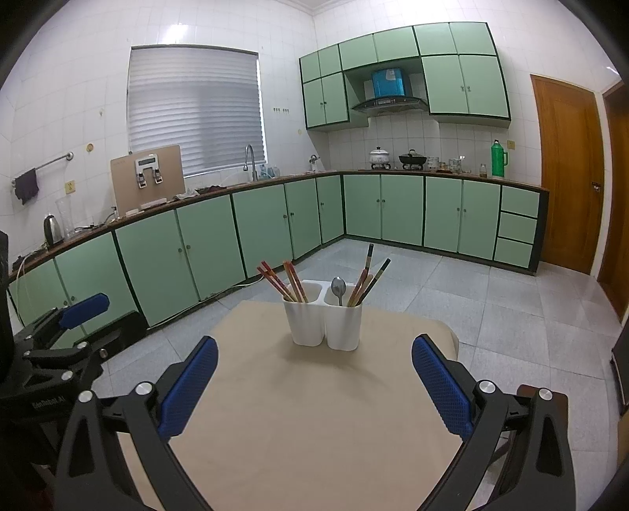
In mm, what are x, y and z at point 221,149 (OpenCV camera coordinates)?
(-882, -1125, 1977)

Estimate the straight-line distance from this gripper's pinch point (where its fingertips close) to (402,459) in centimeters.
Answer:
28.0

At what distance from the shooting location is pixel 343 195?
2624 mm

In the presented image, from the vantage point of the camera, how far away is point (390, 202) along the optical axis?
228.5 centimetres

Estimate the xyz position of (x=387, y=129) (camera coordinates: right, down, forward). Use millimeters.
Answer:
(859, -1642, 2456)

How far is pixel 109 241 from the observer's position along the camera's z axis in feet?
3.346

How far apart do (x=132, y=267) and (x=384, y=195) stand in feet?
7.417

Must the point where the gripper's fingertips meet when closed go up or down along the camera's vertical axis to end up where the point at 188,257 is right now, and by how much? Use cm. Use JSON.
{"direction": "up", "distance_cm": 10.6}

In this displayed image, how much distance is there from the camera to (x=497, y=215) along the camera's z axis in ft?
5.245

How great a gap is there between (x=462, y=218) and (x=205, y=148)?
7.908 ft

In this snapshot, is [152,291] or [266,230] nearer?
[152,291]

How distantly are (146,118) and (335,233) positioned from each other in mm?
2259

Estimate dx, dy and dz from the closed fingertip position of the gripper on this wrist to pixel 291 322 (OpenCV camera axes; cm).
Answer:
(-4.8, 7.1, 34.0)

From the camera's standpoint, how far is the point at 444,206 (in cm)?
191.9

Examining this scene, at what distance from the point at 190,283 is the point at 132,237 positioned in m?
0.534

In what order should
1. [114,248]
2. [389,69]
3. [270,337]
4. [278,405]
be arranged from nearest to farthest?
[278,405], [270,337], [114,248], [389,69]

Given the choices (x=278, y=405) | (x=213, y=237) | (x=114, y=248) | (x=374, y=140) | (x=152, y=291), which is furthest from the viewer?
(x=374, y=140)

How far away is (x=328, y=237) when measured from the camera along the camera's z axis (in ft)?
8.417

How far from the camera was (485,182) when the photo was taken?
157.2 centimetres

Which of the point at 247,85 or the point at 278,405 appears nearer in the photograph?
the point at 278,405

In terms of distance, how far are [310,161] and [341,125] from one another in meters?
0.597

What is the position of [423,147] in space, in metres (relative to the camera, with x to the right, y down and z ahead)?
(1.212, -1.344, 2.272)

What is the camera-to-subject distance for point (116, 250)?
1071mm

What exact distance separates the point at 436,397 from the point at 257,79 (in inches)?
115.19

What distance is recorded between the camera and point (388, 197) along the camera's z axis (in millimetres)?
2273

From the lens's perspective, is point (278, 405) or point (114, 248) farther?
point (114, 248)

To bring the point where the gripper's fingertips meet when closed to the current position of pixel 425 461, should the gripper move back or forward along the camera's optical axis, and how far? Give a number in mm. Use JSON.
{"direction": "forward", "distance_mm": 97}
